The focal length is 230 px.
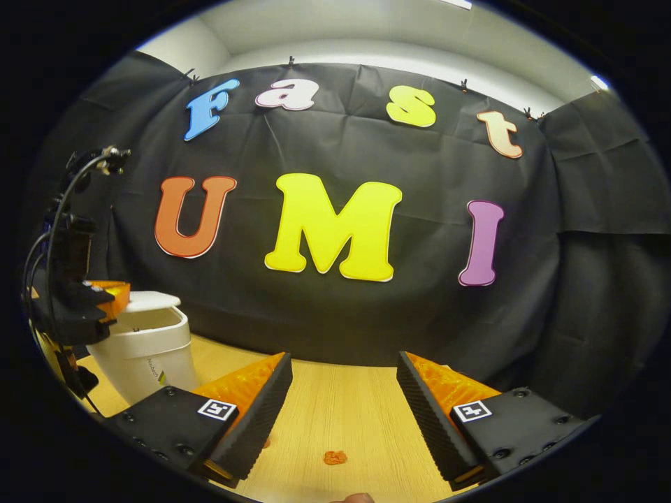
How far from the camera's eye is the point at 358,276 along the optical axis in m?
0.598

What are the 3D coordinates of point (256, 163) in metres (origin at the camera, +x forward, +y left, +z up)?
(0.606, 0.242, 0.305)

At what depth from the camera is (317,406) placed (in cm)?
41.7

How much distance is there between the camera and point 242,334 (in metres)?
0.608

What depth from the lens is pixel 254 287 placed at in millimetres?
597

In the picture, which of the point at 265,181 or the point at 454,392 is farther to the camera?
the point at 265,181

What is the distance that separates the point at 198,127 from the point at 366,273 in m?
0.882

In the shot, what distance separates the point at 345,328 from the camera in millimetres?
609

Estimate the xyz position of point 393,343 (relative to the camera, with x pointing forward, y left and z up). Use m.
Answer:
(0.616, -0.176, -0.318)

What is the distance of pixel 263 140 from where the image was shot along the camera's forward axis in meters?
0.606

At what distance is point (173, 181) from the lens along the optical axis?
0.612 metres

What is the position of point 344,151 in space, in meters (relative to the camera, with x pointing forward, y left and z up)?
(0.602, -0.022, 0.336)

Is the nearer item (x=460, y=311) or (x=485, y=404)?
(x=485, y=404)

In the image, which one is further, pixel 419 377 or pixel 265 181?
pixel 265 181

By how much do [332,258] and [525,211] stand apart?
0.705 metres

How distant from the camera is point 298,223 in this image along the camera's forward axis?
59.7 cm

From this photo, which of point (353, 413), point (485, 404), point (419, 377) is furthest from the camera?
point (353, 413)

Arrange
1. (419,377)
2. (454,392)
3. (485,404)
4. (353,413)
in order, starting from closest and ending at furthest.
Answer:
(485,404) → (454,392) → (419,377) → (353,413)

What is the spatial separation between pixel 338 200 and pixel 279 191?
0.561ft

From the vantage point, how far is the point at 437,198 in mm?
598

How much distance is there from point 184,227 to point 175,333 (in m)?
0.481

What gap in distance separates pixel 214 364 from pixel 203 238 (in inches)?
16.79

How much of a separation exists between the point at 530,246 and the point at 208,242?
107.6 centimetres
